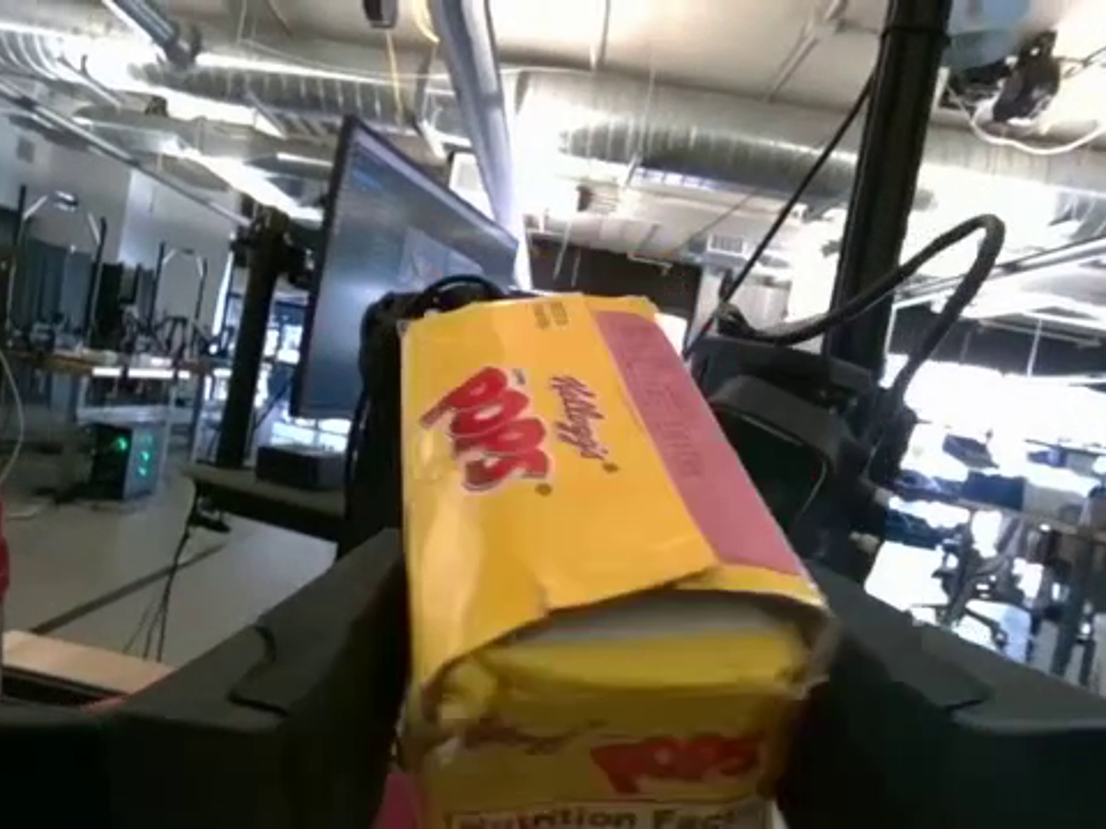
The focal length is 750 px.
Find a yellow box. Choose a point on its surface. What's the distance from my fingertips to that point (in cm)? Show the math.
Where the fingertips would meet: pixel (554, 552), depth: about 11.0 cm
Yellow box: pixel (625, 632), depth: about 7.2 cm
Ahead = object depth - fingertip depth = 7.2 - 11.0 = -3.8 cm
Right of the fingertips: about 0.3 cm
Down from the fingertips: about 0.1 cm
Distance = sqrt(ahead^2 + right^2 + down^2) = sqrt((-3.8)^2 + 0.3^2 + 0.1^2) = 3.8 cm
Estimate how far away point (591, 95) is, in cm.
395.4
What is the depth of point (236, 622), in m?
2.955
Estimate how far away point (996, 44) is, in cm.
278.3
